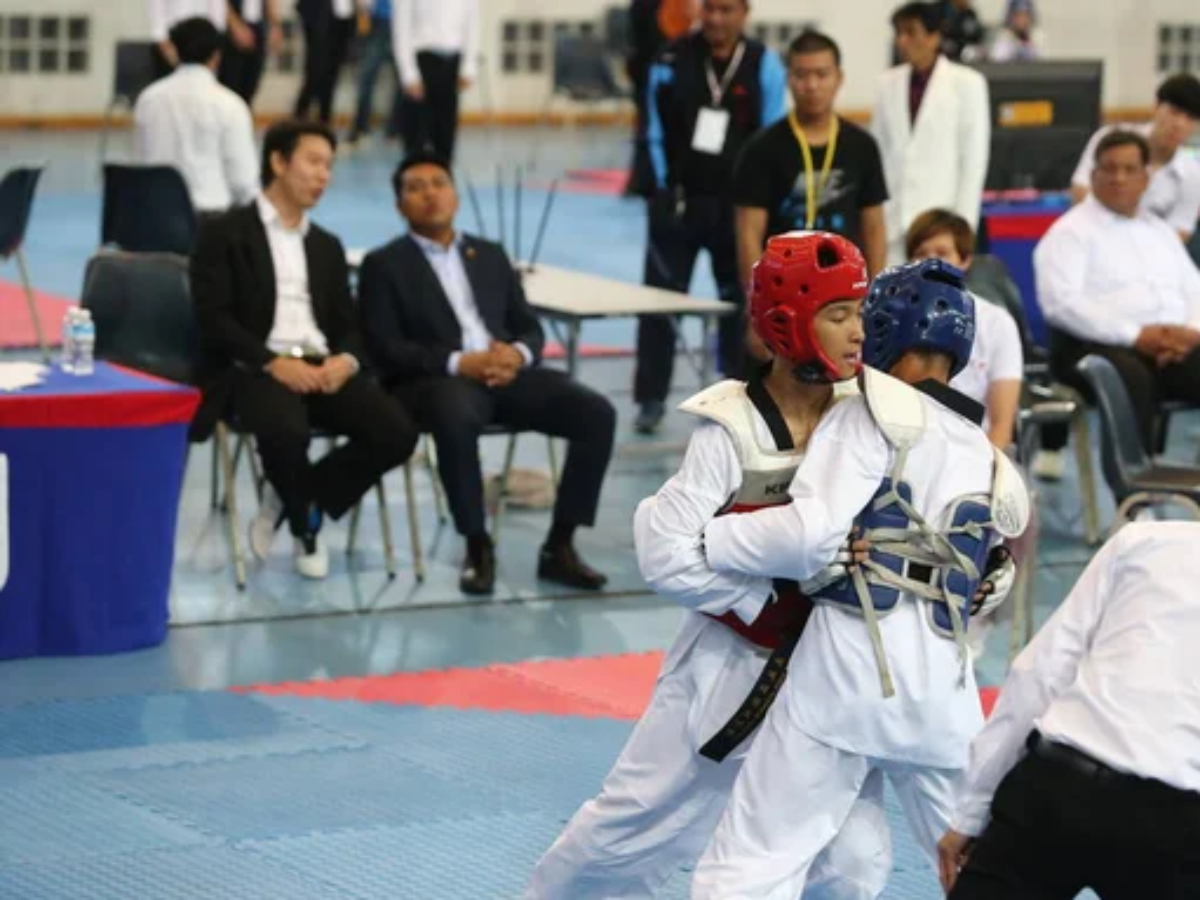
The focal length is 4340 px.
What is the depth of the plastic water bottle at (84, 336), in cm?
1318.5
